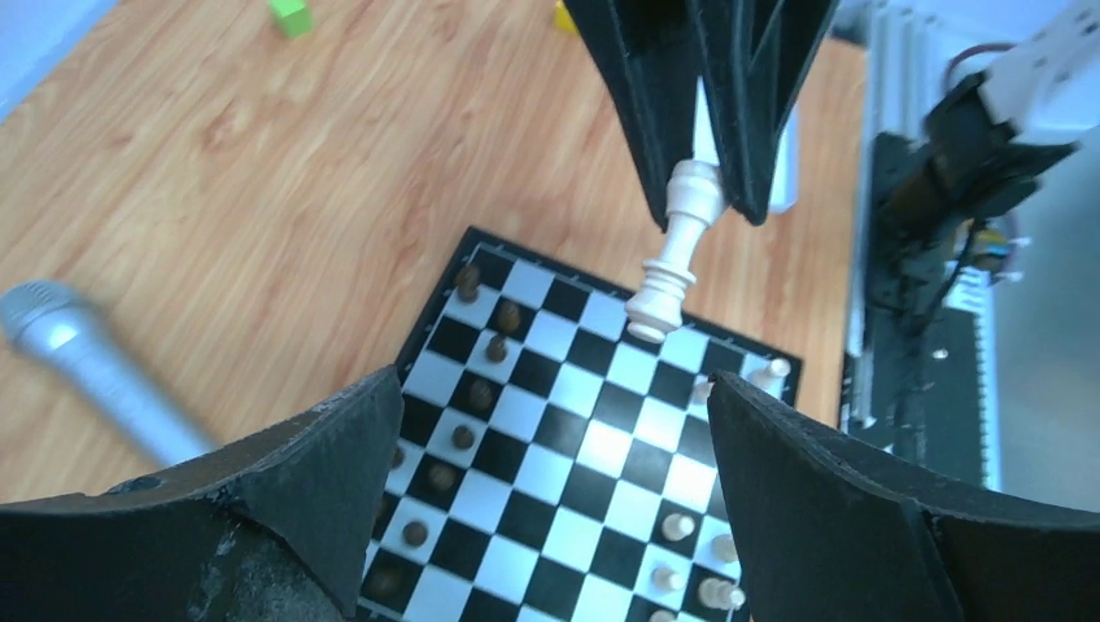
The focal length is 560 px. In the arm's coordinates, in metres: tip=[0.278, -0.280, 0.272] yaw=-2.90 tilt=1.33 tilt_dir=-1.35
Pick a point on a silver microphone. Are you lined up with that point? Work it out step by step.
Silver microphone: at (55, 331)
Where the gripper would land if lowered straight down: (521, 499)
Error right in the picture: about -0.295 m
Error up in the picture: about 0.087 m
Picture right, in the arm's axes = (cos(yaw), sin(yaw)) = (cos(-2.90), sin(-2.90)) = (-0.971, -0.239)
Picture up, in the arm's axes = (-sin(yaw), cos(yaw)) = (0.239, -0.971)
Move = error right * picture right + error up * picture up = -0.295 * (-0.971, -0.239) + 0.087 * (0.239, -0.971) = (0.307, -0.014) m
New position = tip + move = (0.278, -0.280) + (0.307, -0.014) = (0.585, -0.294) m
Length of the move = sqrt(0.307^2 + (-0.014)^2) = 0.307 m
Lined up (within 0.02 m)? 0.307 >= 0.02, so no
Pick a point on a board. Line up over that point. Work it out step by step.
Board: at (585, 460)
Where the gripper would land if lowered straight down: (521, 499)
Error right in the picture: about 0.043 m
Error up in the picture: about 0.027 m
Picture right, in the arm's axes = (cos(yaw), sin(yaw)) = (cos(-2.90), sin(-2.90)) = (-0.971, -0.239)
Picture up, in the arm's axes = (-sin(yaw), cos(yaw)) = (0.239, -0.971)
Move = error right * picture right + error up * picture up = 0.043 * (-0.971, -0.239) + 0.027 * (0.239, -0.971) = (-0.035, -0.036) m
New position = tip + move = (0.278, -0.280) + (-0.035, -0.036) = (0.243, -0.316) m
Length of the move = sqrt((-0.035)^2 + (-0.036)^2) = 0.050 m
Lined up already (within 0.02 m)? 0.050 >= 0.02, so no
